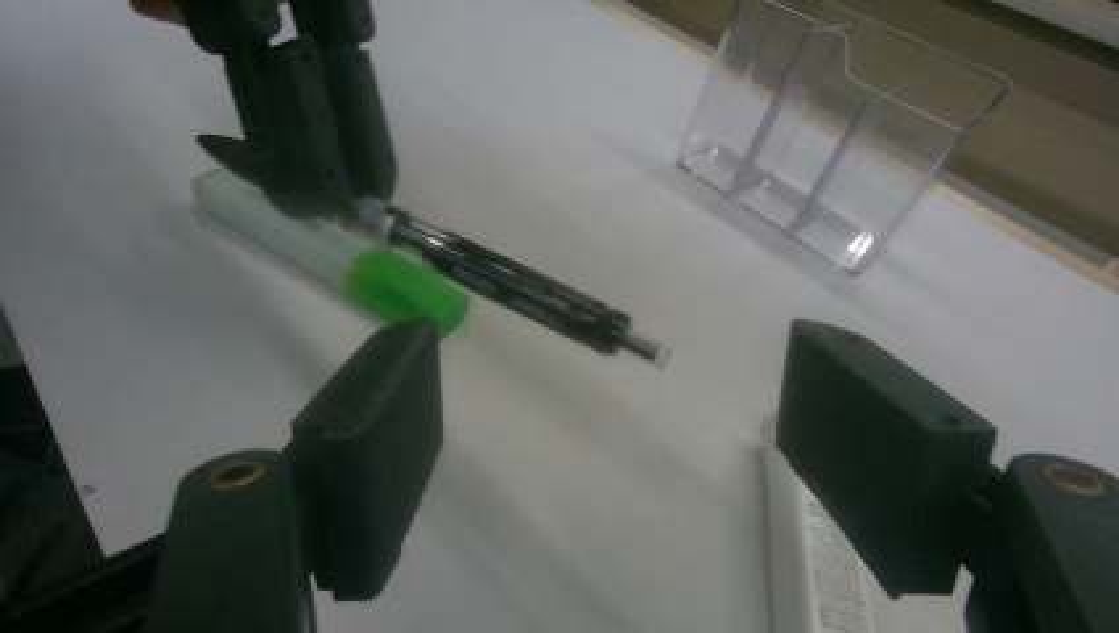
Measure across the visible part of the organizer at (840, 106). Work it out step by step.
True size ≈ 12.4 cm
Edge pixels: (714, 68), (933, 177)
Size in pixels = √((933 − 714)² + (177 − 68)²) = 245 px
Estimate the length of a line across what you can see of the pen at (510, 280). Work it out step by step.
True size ≈ 1.0 cm
Edge pixels: (500, 303), (518, 265)
Size in pixels = √((518 − 500)² + (303 − 265)²) = 42 px
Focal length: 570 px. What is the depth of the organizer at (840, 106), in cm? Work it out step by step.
Depth = focal length × true size / size in pixels = 570 × 12.4 / 245 = 28.8 cm
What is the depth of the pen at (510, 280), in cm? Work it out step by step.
Depth = focal length × true size / size in pixels = 570 × 1.0 / 42 = 13.6 cm
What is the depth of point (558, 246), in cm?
26.7
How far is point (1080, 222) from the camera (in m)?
1.36
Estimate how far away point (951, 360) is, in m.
0.27
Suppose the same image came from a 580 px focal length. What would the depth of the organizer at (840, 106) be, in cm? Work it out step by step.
Depth = focal length × true size / size in pixels = 580 × 12.4 / 245 = 29.4 cm
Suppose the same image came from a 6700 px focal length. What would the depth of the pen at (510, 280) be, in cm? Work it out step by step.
Depth = focal length × true size / size in pixels = 6700 × 1.0 / 42 = 159.5 cm
